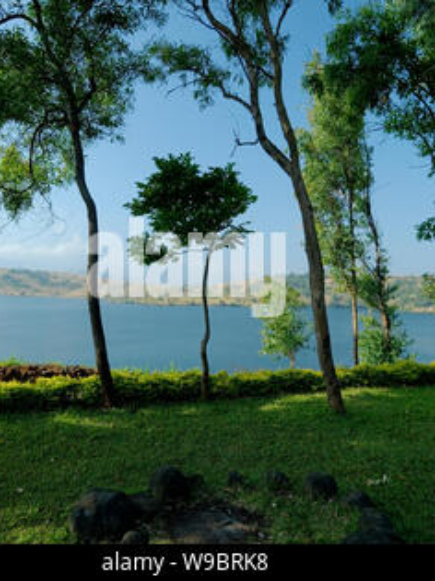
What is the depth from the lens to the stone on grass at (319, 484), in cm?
349.8
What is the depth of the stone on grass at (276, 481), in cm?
369.1
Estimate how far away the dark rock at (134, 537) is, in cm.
276.2
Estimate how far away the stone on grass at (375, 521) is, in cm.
280.1
